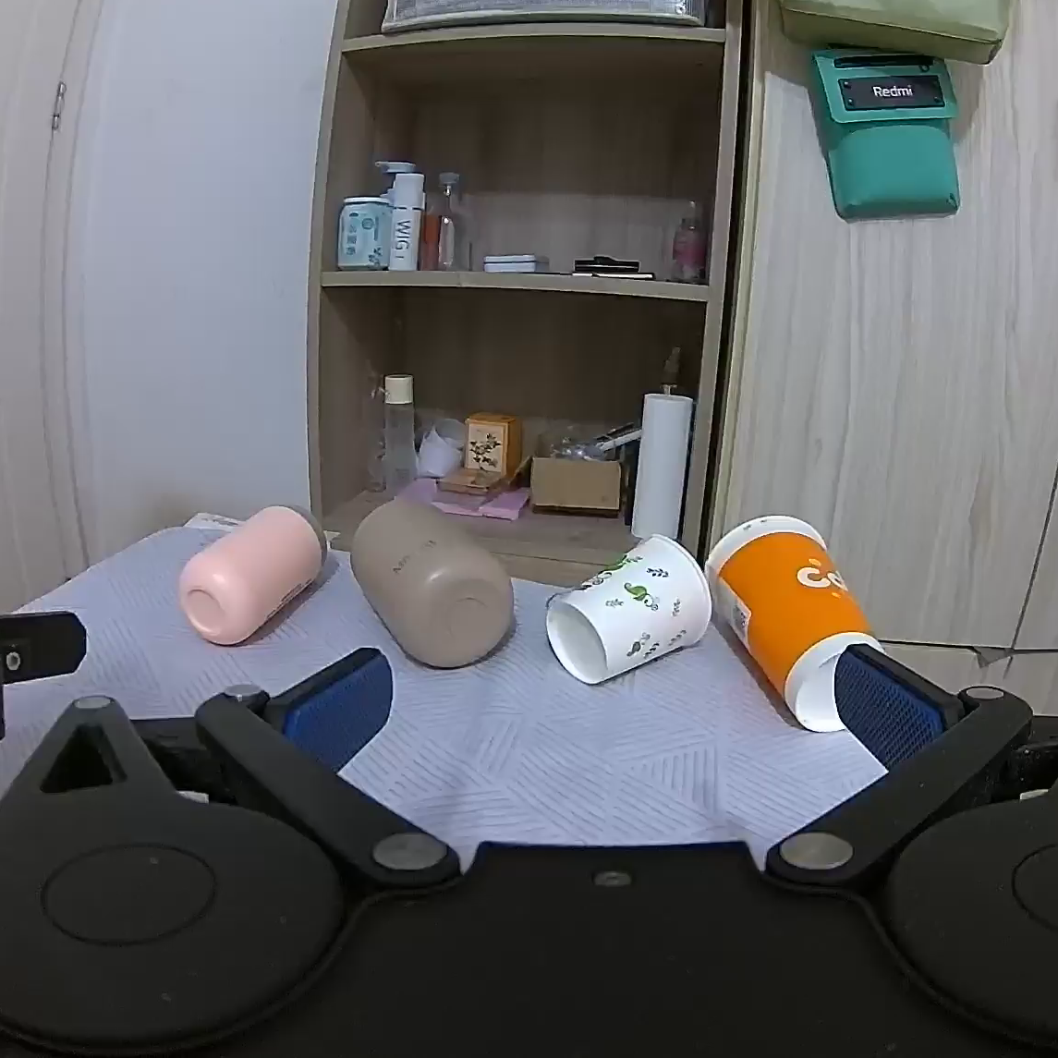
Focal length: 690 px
Suppose a hand passes sideways just in front of the lens, blocking the taupe cup at pixel (433, 582) earlier than the orange paper cup at pixel (791, 614). From which side, right or left, did it enter?
[A] right
[B] left
Answer: [B]
Is it wrong to say the taupe cup at pixel (433, 582) isn't to the left of the white leaf-print paper cup at pixel (628, 619)?
[A] yes
[B] no
Answer: [A]
If the orange paper cup at pixel (791, 614) gets towed away from the middle of the image, which side goes first, right or left?
[A] left
[B] right
Answer: [B]
